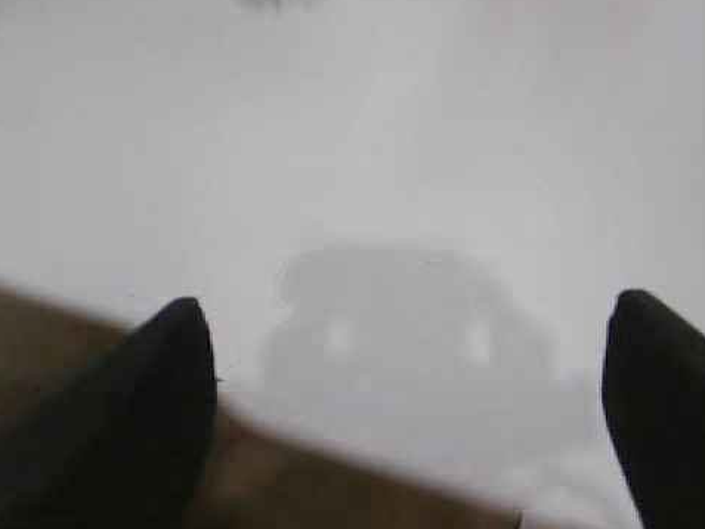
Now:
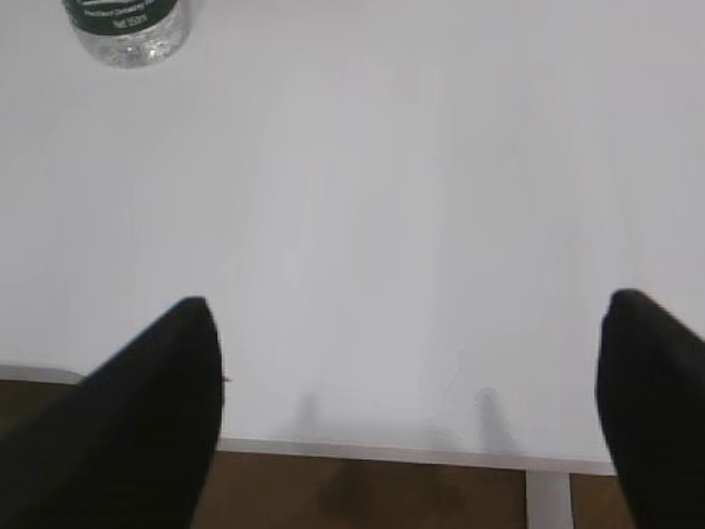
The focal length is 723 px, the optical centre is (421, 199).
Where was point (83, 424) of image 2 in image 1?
on the gripper
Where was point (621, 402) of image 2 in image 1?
on the gripper
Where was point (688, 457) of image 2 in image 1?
on the gripper
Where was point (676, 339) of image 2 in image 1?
on the gripper
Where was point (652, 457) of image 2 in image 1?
on the gripper
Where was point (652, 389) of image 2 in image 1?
on the gripper
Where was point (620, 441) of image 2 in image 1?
on the gripper
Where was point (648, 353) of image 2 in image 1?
on the gripper
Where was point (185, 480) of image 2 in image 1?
on the gripper
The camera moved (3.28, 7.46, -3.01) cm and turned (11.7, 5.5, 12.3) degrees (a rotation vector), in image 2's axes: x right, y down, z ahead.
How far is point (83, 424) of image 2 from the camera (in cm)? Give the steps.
In image 1: it moves with the camera, so can't triangulate
Depth ~ 8.2 cm
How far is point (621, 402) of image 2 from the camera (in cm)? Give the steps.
In image 1: it moves with the camera, so can't triangulate
Depth ~ 10.9 cm
